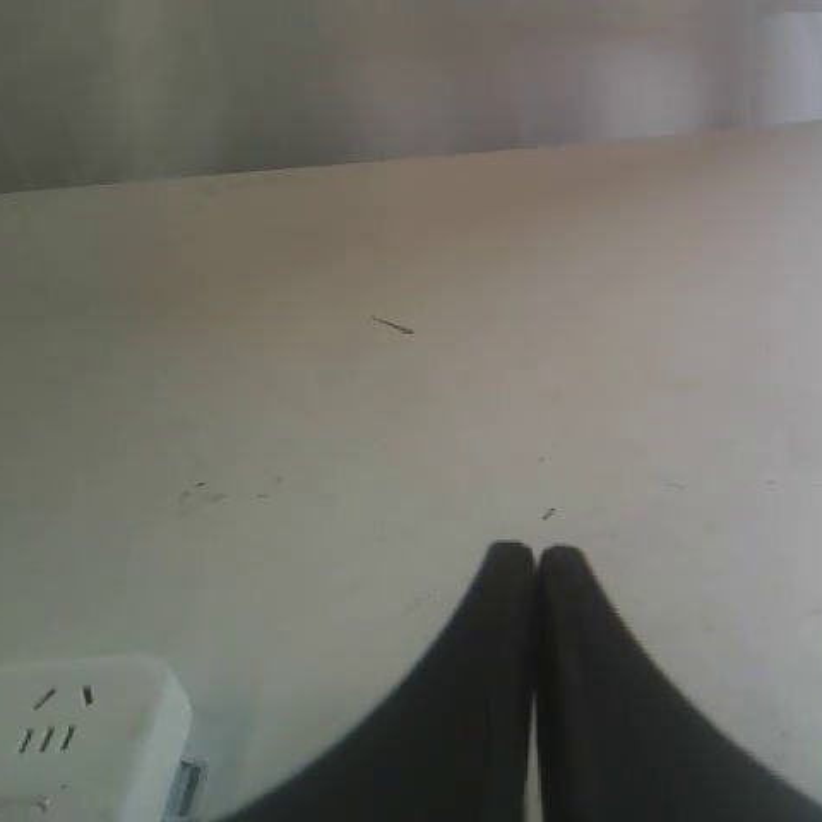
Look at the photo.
Q: Please report the left/right offset of the power strip at pixel (x=76, y=735) from the gripper.
A: Around 0.133m left.
Q: How far forward, along the gripper's axis, is the power strip at pixel (x=76, y=735) from the tips of the jaws?
A: Roughly 0.097m ahead of the tips.
